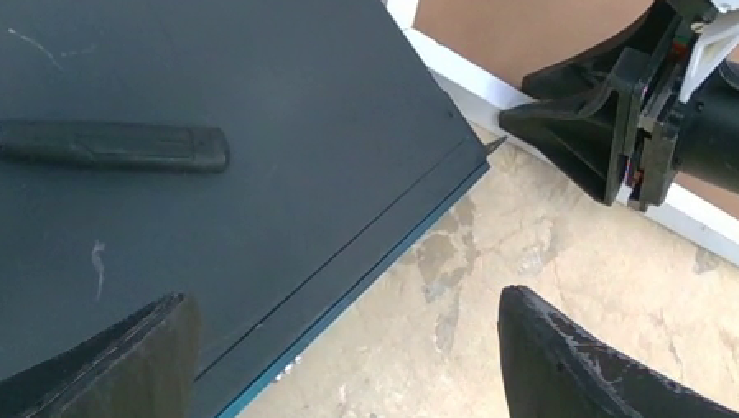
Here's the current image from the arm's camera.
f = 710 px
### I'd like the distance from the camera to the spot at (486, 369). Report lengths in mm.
Its depth is about 384 mm.

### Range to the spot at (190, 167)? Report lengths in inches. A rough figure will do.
Around 11 in.

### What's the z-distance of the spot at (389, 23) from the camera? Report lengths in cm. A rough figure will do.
Close to 35 cm.

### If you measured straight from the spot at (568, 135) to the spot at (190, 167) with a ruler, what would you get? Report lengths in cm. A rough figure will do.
20 cm or so.

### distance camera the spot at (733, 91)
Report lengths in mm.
The spot at (733, 91) sits about 301 mm away.

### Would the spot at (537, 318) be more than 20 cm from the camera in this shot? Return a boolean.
False

